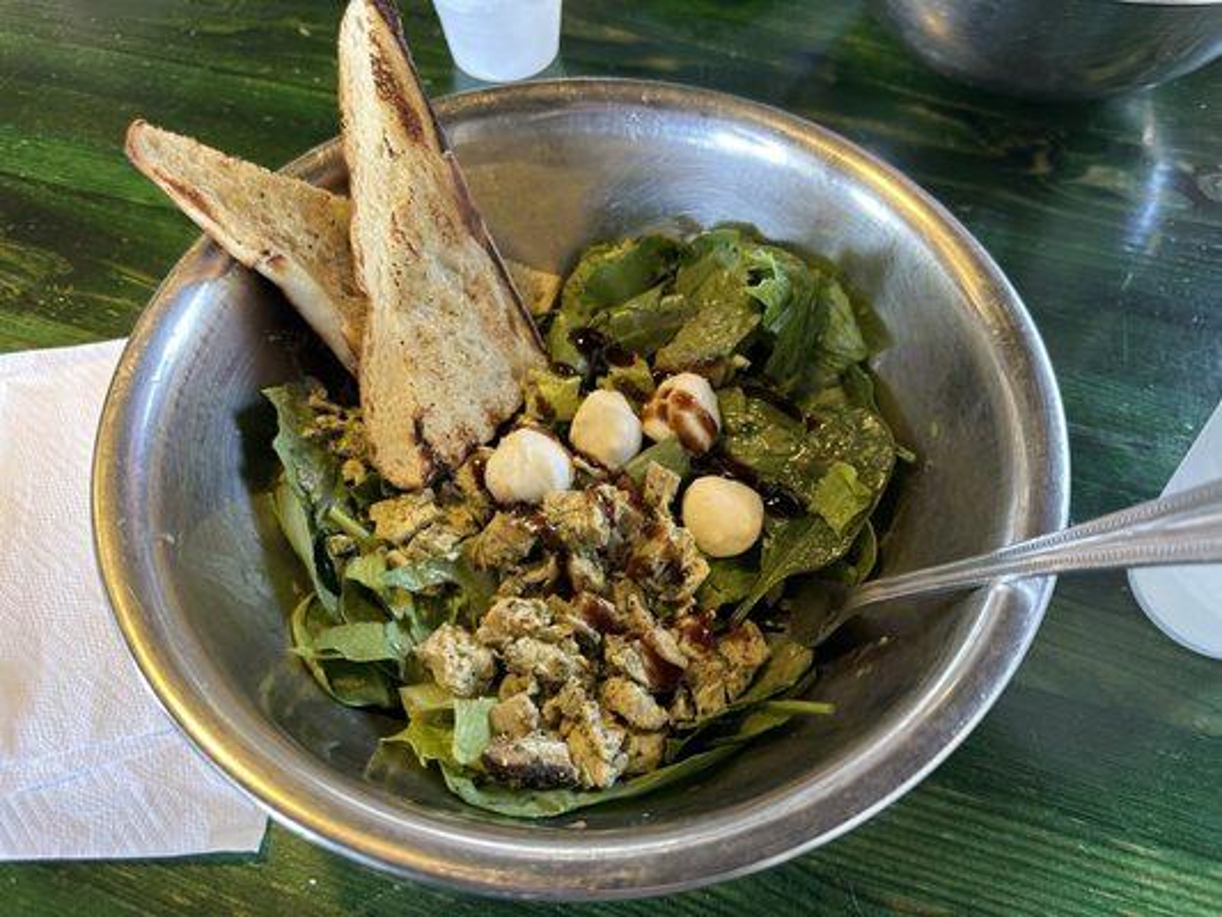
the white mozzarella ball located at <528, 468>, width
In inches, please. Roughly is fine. It's about 1 inch across.
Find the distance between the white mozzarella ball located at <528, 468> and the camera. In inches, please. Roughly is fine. Maybe 18 inches.
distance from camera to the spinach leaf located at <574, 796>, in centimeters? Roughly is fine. 42 centimeters from the camera.
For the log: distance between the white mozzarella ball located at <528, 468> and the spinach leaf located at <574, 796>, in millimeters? Estimated: 94 millimeters.
